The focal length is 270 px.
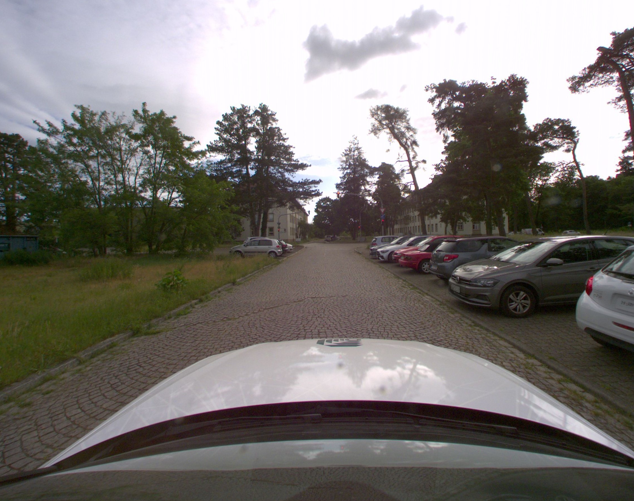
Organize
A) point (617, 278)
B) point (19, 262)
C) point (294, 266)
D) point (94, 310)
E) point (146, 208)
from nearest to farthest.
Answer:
point (617, 278)
point (94, 310)
point (294, 266)
point (19, 262)
point (146, 208)

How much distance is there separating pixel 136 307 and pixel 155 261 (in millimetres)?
11498

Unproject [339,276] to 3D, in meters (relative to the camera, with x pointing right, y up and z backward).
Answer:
(0.88, -0.93, -10.03)

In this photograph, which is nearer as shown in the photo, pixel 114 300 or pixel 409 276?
pixel 114 300

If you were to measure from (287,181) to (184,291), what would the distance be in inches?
1270

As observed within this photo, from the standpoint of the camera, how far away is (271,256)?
17.1 metres

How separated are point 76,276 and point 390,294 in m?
11.5

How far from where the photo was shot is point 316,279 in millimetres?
9604

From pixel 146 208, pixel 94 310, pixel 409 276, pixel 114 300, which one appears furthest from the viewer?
pixel 146 208

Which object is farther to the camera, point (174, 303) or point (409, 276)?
point (409, 276)

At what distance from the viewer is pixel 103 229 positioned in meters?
18.7

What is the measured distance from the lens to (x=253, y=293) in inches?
305

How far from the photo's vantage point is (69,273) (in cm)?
1277

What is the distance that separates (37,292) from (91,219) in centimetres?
889

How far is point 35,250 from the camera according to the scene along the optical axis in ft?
60.1

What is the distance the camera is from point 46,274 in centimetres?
1283

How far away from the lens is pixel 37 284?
10.1m

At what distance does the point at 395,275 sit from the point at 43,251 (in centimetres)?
1914

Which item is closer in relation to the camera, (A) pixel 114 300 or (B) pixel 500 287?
(B) pixel 500 287

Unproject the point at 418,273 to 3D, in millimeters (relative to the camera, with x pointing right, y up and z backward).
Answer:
(4028, -894, -10501)

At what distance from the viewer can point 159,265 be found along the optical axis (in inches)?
590

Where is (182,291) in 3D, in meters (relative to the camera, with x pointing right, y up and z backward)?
(-3.39, -1.01, -7.23)

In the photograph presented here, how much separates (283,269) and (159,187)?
33.5 ft
